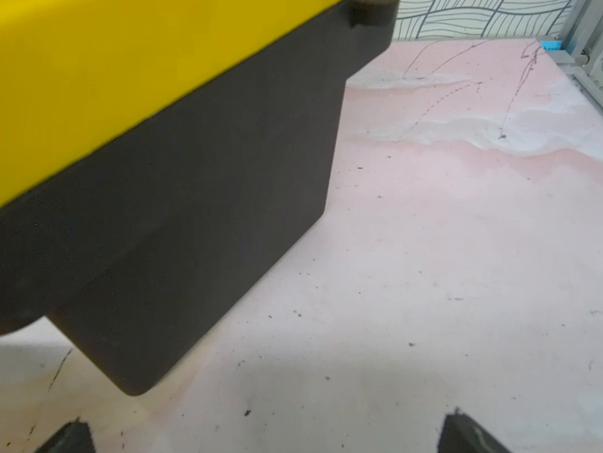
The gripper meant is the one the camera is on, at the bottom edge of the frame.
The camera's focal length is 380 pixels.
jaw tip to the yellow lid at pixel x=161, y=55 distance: 0.086 metres
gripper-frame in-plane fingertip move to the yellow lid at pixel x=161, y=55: left: 0.021 metres, up: 0.082 metres
